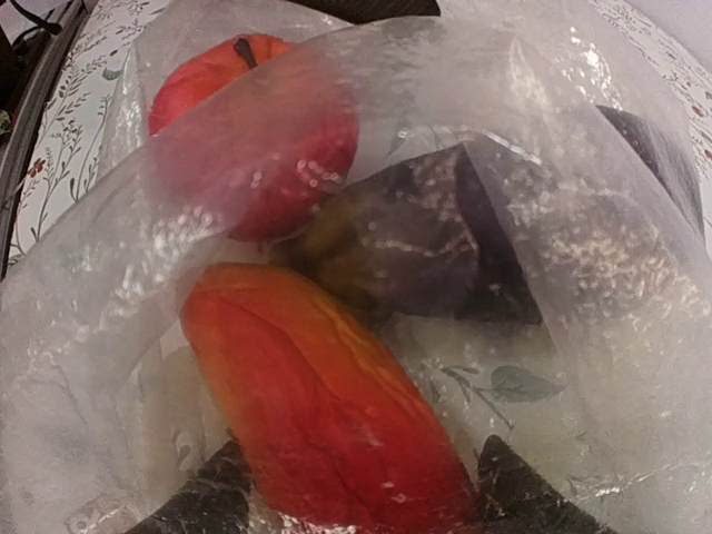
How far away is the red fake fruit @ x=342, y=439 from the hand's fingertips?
16 millimeters
